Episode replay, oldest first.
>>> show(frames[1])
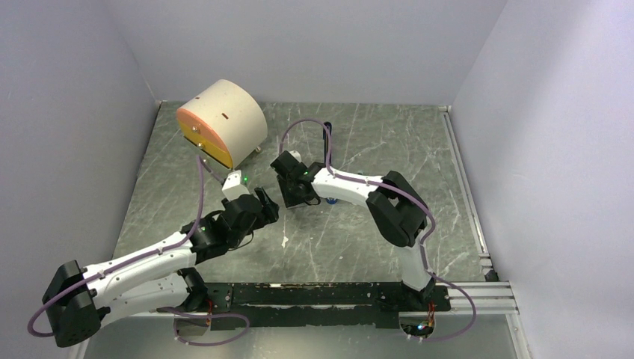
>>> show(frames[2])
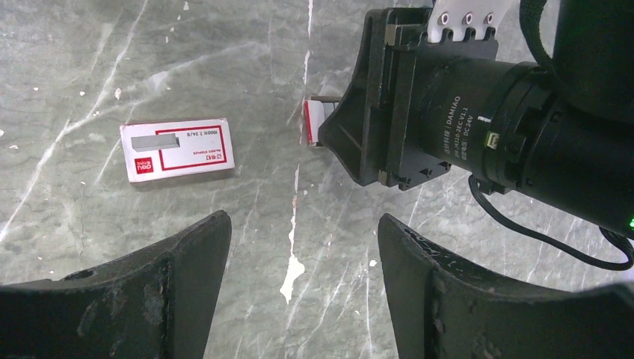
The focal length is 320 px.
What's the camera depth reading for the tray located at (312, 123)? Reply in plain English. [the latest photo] The tray located at (312, 123) lies at roughly 263 mm from the camera.
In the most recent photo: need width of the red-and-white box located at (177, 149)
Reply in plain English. The red-and-white box located at (177, 149) is approximately 37 mm in width.
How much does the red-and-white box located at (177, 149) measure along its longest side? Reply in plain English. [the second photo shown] The estimated length of the red-and-white box located at (177, 149) is 68 mm.
